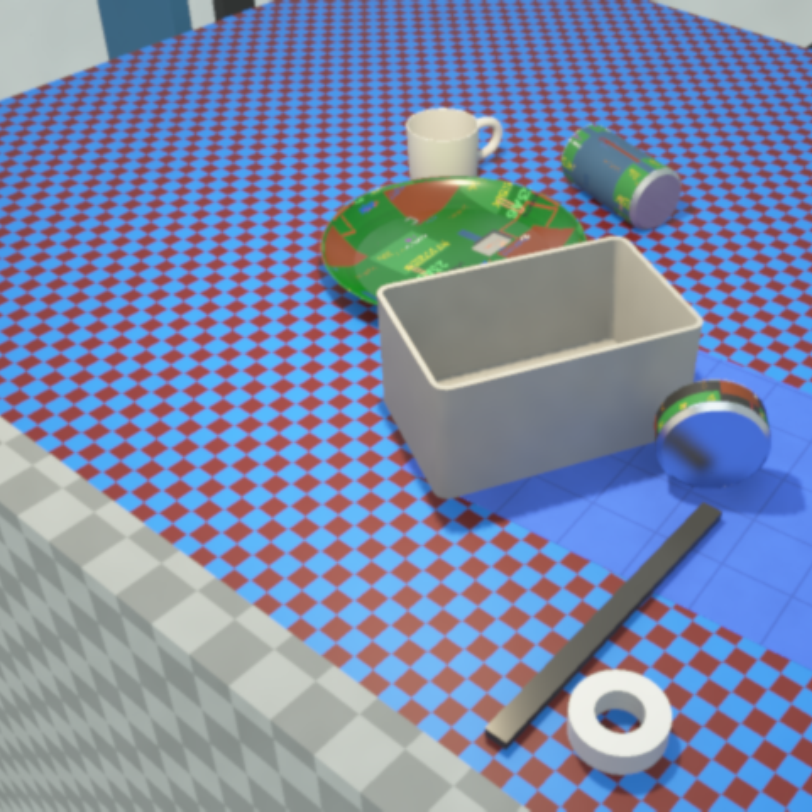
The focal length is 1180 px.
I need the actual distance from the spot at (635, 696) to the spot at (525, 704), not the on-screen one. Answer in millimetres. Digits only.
68
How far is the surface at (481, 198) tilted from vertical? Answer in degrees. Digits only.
58
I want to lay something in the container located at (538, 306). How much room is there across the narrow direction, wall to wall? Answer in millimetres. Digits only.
132
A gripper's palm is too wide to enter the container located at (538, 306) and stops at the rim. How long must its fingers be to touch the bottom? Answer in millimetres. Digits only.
101
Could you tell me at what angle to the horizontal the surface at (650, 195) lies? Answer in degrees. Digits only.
89
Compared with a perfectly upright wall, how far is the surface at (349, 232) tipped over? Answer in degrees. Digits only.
57
